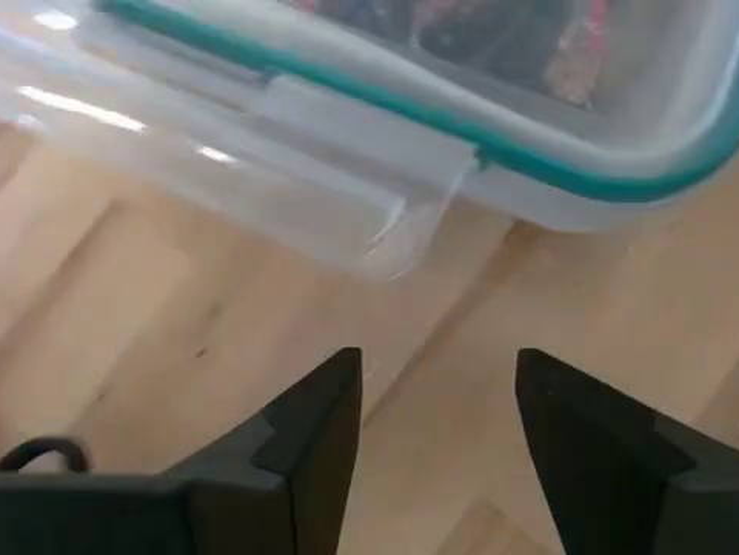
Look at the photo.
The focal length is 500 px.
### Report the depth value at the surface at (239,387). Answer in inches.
approx. 7.3 in

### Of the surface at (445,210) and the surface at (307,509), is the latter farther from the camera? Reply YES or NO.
NO

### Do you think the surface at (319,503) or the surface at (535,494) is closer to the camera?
the surface at (319,503)

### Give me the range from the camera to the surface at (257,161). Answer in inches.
approx. 7.7 in

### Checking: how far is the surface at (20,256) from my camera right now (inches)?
approx. 8.1 in

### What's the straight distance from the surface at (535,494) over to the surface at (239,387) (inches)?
approx. 4.3 in

